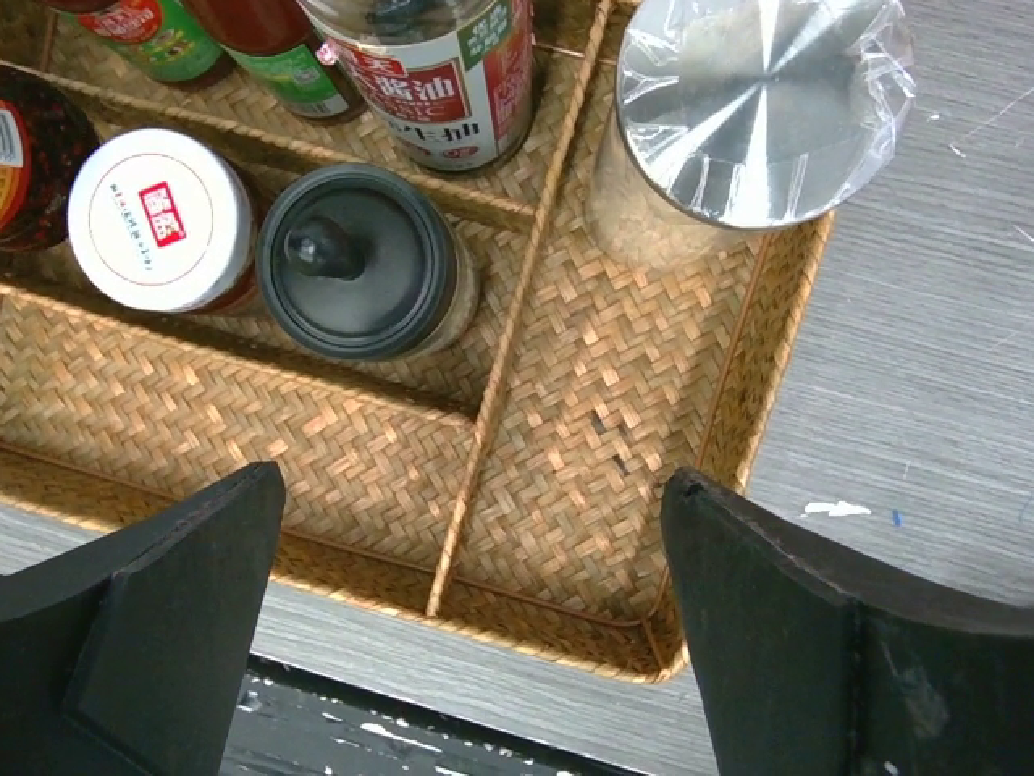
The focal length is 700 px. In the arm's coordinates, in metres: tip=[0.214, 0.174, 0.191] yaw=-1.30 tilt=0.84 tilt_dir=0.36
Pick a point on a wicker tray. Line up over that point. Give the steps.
Wicker tray: pixel (475, 459)
Spot straight below the gripper: (505, 422)
Gap right in the picture ≈ -0.009 m
Gap up in the picture ≈ -0.011 m
Picture right, in the arm's axes = (cos(yaw), sin(yaw)) = (cos(-1.30), sin(-1.30)) = (0.267, -0.964)
Picture up, in the arm's axes = (-sin(yaw), cos(yaw)) = (0.964, 0.267)
Move = gap right · picture right + gap up · picture up = -0.009 · (0.267, -0.964) + (-0.011) · (0.964, 0.267) = (-0.013, 0.006) m
Target = tip + move = (0.214, 0.174) + (-0.013, 0.006) = (0.201, 0.180) m
Distance to move = √((-0.013)² + 0.006²) = 0.014 m
Already lined up (within 0.02 m)? 0.014 < 0.02, so yes
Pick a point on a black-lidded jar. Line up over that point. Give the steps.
Black-lidded jar: pixel (353, 316)
Spot straight below the gripper: (505, 422)
Gap right in the picture ≈ -0.043 m
Gap up in the picture ≈ 0.040 m
Picture right, in the arm's axes = (cos(yaw), sin(yaw)) = (cos(-1.30), sin(-1.30)) = (0.267, -0.964)
Picture up, in the arm's axes = (-sin(yaw), cos(yaw)) = (0.964, 0.267)
Move = gap right · picture right + gap up · picture up = -0.043 · (0.267, -0.964) + 0.040 · (0.964, 0.267) = (0.027, 0.052) m
Target = tip + move = (0.214, 0.174) + (0.027, 0.052) = (0.241, 0.226) m
Distance to move = √(0.027² + 0.052²) = 0.059 m
Already lined up (within 0.02 m)? 0.059 ≥ 0.02, so no
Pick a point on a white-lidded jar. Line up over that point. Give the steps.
White-lidded jar: pixel (162, 209)
Spot straight below the gripper: (505, 422)
Gap right in the picture ≈ -0.111 m
Gap up in the picture ≈ 0.078 m
Picture right, in the arm's axes = (cos(yaw), sin(yaw)) = (cos(-1.30), sin(-1.30)) = (0.267, -0.964)
Picture up, in the arm's axes = (-sin(yaw), cos(yaw)) = (0.964, 0.267)
Move = gap right · picture right + gap up · picture up = -0.111 · (0.267, -0.964) + 0.078 · (0.964, 0.267) = (0.046, 0.128) m
Target = tip + move = (0.214, 0.174) + (0.046, 0.128) = (0.260, 0.302) m
Distance to move = √(0.046² + 0.128²) = 0.136 m
Already lined up (within 0.02 m)? 0.136 ≥ 0.02, so no
